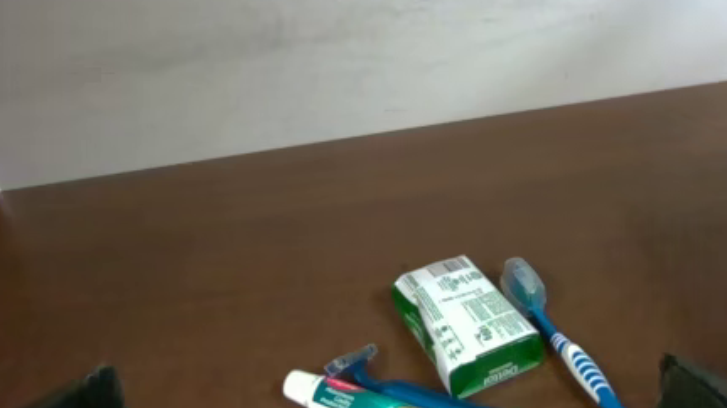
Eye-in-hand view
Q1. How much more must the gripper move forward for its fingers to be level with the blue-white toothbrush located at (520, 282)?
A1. 214 millimetres

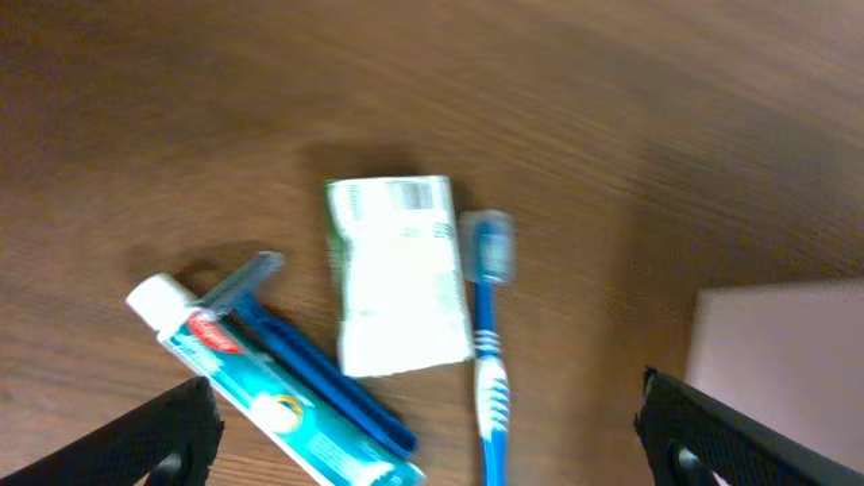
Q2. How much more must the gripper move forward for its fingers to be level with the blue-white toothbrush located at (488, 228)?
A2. 129 millimetres

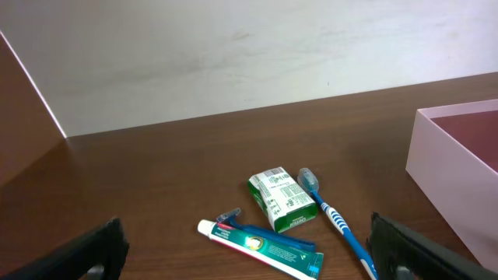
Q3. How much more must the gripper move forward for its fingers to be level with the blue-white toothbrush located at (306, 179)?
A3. 214 millimetres

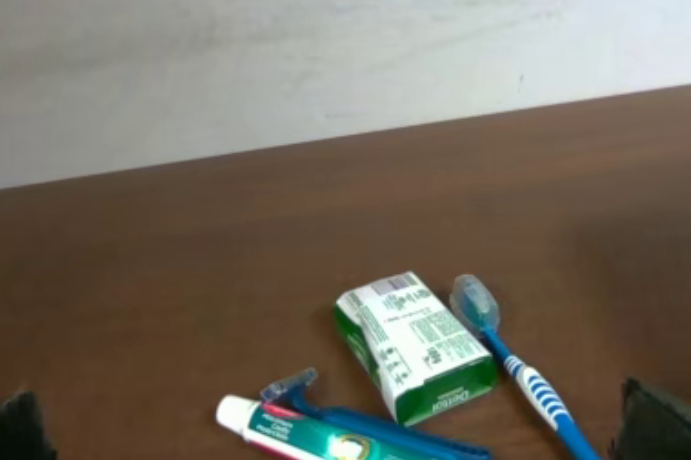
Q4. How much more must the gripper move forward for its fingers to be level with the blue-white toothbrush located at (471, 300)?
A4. 214 millimetres

